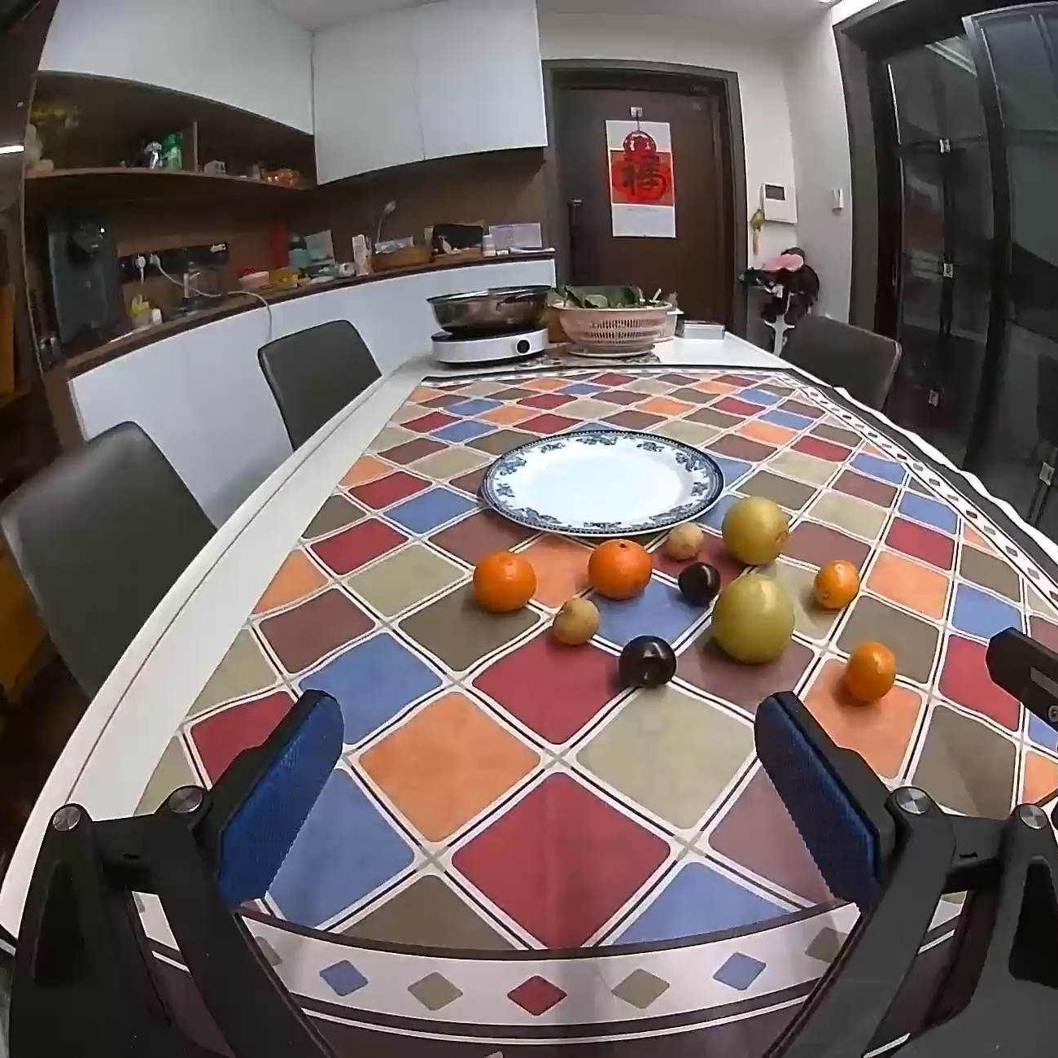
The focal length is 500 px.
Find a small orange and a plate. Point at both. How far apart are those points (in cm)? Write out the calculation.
Small orange: pixel (619, 570), depth ≈ 30.4 cm
Plate: pixel (583, 483), depth ≈ 45.8 cm
Gap in the image plane ≈ 7.7 cm
Depth gap = 45.8 - 30.4 = 15.4 cm
Total distance = sqrt(gap in the image plane^2 + depth gap^2) = sqrt(7.7^2 + 15.4^2) = 17.2 cm
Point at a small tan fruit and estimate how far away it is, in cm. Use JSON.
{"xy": [579, 618], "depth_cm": 27.7}
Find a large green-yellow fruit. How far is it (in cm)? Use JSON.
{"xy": [755, 611], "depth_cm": 24.7}
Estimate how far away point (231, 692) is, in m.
0.26
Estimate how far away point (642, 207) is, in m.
2.05
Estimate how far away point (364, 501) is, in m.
0.47
